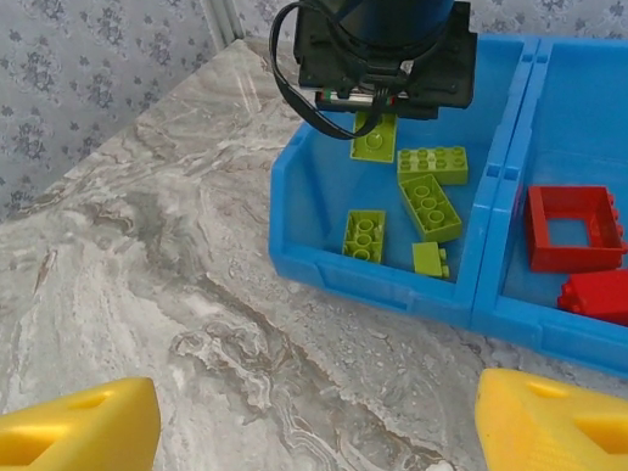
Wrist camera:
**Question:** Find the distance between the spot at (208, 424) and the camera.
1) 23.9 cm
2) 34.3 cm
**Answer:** 2

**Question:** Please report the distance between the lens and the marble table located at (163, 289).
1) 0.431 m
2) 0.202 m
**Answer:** 1

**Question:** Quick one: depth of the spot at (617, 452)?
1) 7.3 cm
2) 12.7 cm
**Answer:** 1

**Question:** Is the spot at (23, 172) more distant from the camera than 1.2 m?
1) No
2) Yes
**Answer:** 1

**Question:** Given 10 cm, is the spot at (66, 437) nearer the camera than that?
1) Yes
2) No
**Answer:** 1

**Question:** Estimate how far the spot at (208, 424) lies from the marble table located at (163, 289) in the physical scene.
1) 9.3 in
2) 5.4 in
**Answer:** 2

